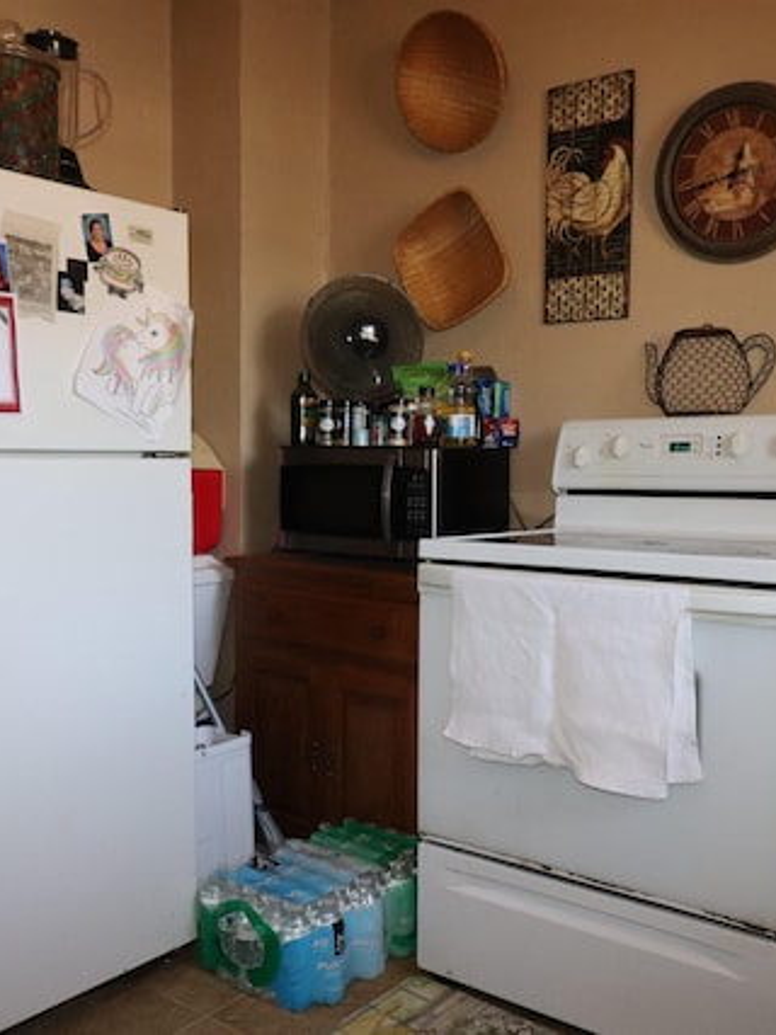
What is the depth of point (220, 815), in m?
2.30
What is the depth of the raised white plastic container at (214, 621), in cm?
271.5
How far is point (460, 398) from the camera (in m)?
2.58
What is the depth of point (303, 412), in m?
2.75
